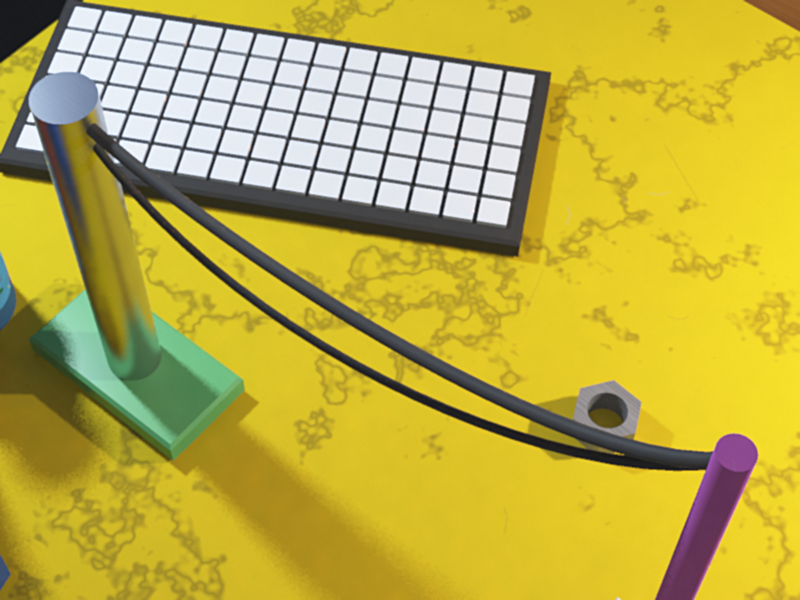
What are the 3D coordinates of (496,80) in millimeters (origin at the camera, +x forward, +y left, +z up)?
(884, -57, 129)

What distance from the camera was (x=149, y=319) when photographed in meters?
0.743

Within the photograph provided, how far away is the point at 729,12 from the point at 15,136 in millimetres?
442

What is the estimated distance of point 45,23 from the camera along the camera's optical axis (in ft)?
7.052

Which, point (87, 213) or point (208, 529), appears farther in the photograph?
point (208, 529)

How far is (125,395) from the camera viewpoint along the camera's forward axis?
30.22 inches

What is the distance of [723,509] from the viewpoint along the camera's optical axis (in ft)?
1.537

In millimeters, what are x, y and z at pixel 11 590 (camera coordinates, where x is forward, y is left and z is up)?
(725, 188, -141)

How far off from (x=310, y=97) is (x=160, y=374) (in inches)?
7.85

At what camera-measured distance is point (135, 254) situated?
69.9 centimetres

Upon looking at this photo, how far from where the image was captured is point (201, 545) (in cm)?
73.9

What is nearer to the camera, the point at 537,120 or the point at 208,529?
the point at 208,529

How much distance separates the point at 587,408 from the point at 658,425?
3.9 centimetres

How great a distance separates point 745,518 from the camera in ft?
2.458

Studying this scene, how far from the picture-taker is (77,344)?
78.4 centimetres

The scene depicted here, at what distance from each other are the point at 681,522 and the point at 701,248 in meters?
0.170

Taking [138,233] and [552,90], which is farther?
[552,90]
